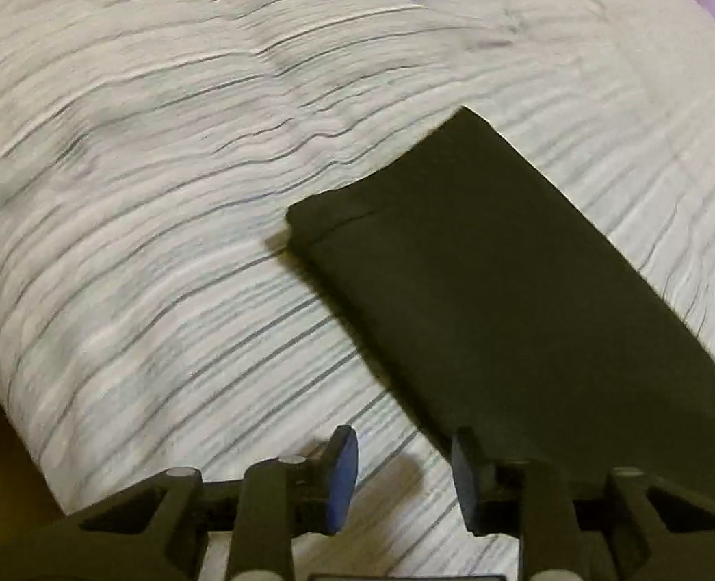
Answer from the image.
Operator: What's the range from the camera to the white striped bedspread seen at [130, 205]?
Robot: 0.198 metres
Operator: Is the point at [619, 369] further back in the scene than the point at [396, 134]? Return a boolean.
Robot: false
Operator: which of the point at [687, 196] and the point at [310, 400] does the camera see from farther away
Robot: the point at [687, 196]
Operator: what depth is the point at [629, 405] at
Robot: 0.212 metres
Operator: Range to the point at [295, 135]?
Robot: 0.255 metres
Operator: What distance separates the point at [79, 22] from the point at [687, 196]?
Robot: 0.488 metres
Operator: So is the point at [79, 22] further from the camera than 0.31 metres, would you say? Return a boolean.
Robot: false
